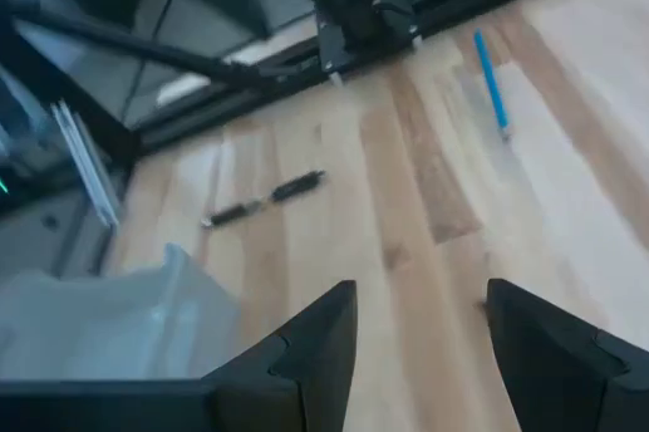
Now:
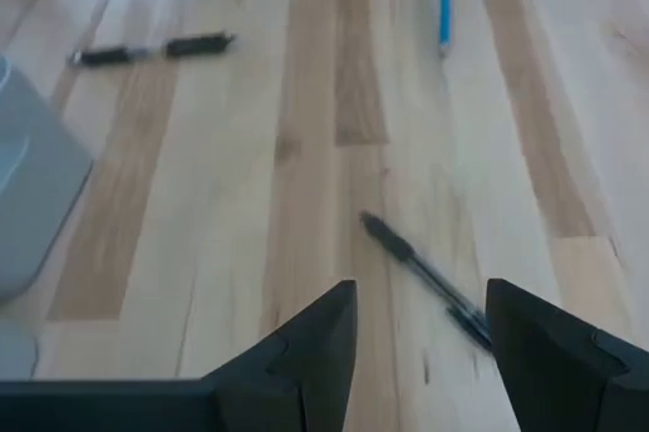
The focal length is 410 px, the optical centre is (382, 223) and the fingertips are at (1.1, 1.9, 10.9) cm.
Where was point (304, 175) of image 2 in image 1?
[414, 275]
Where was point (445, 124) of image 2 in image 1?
[529, 198]
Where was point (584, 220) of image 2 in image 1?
out of view
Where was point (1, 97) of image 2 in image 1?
[180, 276]
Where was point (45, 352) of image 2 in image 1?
out of view
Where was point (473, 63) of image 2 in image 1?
[537, 136]
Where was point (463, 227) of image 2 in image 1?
[579, 289]
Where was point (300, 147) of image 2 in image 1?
[404, 252]
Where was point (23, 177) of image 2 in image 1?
[199, 333]
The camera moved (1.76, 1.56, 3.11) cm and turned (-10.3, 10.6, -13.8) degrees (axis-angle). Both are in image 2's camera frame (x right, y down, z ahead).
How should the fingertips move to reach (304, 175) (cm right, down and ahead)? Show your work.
Same point in image 1: (414, 275)
Lens distortion: small
Corrected for the turn = (414, 275) rotated by (10.3, -10.6, 13.8) degrees = (334, 199)
Shift in x = 334 - 304 = 30 px
Pixels from centre = 334 - 382 = -48 px
Depth = (focal length * move right - pixels from centre * move ahead) / shift = (410 * 1.76 - (-48) * 3.11) / 30 = (721.6 - (-149.28)) / 30 = 870.88 / 30 = 29.0 cm
Right of the camera = (x - centre x) * depth / focal length = (304 - 382) * 29.0 / 410 = -5.5 cm
Down from the camera = (y - centre y) * depth / focal length = (175 - 223) * 29.0 / 410 = -3.4 cm
From the fingertips = (right, down, depth) - fingertips = (-5.5, -3.4, 29.0) - (1.1, 1.9, 10.9) = (-6.6, -5.3, 18.1) cm
Between the fingers? no
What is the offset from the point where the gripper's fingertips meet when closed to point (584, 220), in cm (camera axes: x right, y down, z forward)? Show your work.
Same point in image 1: out of view, so can't triangulate
Estimated depth: about 25.5 cm
Right of the camera = (x - centre x) * depth / focal length = (584 - 382) * 25.5 / 410 = 12.6 cm
Down from the camera = (y - centre y) * depth / focal length = (220 - 223) * 25.5 / 410 = -0.2 cm
From the fingertips = (right, down, depth) - fingertips = (12.6, -0.2, 25.5) - (1.1, 1.9, 10.9) = (11.5, -2.1, 14.6) cm
Between the fingers? no
